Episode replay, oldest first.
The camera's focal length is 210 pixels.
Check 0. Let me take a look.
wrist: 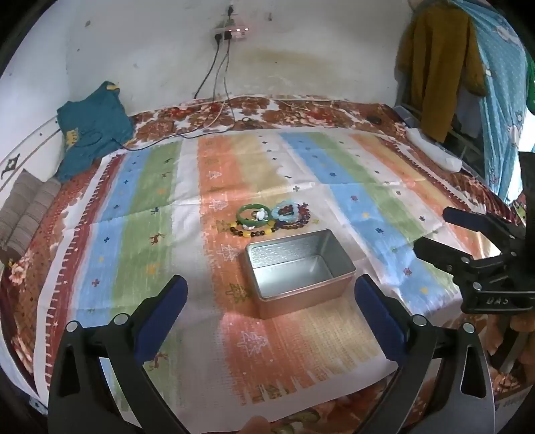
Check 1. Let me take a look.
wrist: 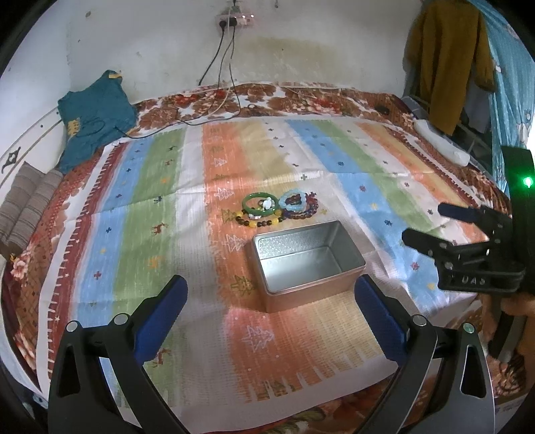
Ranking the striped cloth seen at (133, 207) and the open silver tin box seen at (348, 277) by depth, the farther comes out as the striped cloth.
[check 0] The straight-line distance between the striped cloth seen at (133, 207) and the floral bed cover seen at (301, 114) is 86.6 centimeters.
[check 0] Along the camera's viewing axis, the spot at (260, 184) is 50.6 centimeters out.
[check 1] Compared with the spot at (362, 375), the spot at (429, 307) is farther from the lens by 7.6 centimeters.
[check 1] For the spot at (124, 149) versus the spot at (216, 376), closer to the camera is the spot at (216, 376).
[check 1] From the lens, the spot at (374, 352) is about 20.9 centimeters away.
